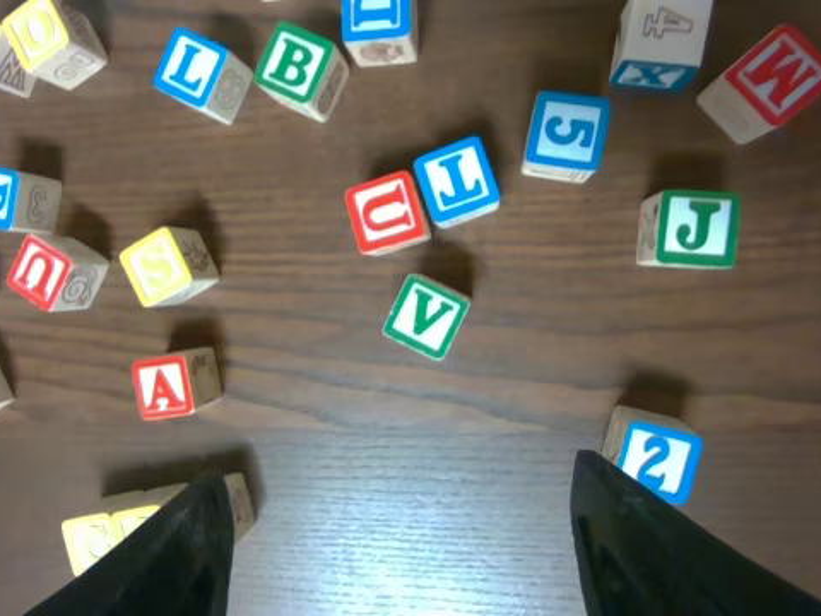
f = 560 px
### Which direction, right or left in the image, do you nudge the red-faced cube seen at (383,199) to move it nearer the block seen at (784,74)?
Right

### After spinning the image half a turn, is the block seen at (784,74) on the right-hand side?
No

